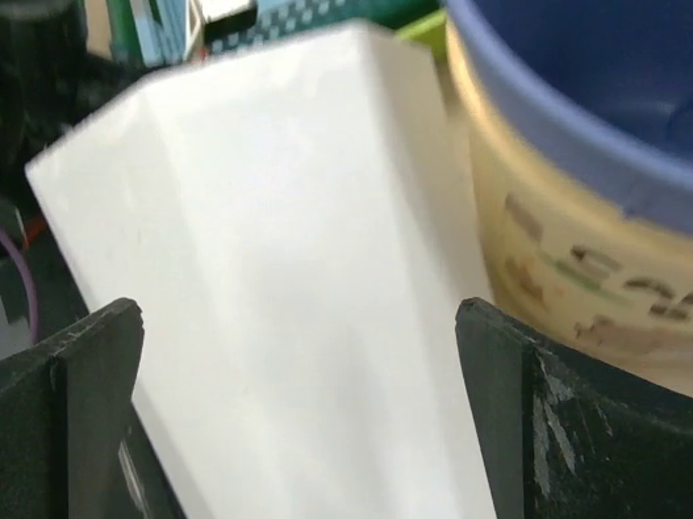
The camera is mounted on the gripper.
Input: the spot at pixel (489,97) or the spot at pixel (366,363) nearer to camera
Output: spot at pixel (489,97)
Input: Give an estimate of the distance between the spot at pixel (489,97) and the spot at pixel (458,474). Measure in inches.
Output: 5.9
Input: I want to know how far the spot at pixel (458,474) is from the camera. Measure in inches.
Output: 9.5
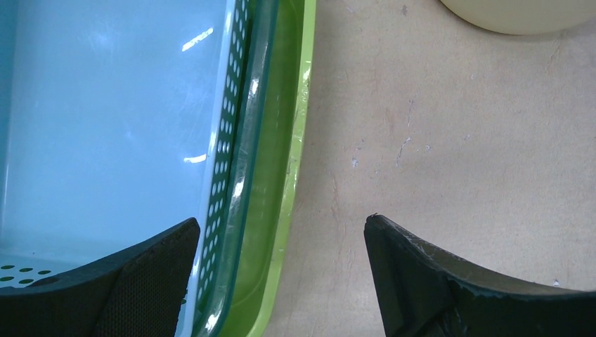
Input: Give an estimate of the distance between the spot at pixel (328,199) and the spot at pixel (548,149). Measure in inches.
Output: 8.3
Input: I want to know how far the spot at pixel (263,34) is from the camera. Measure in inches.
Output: 7.6
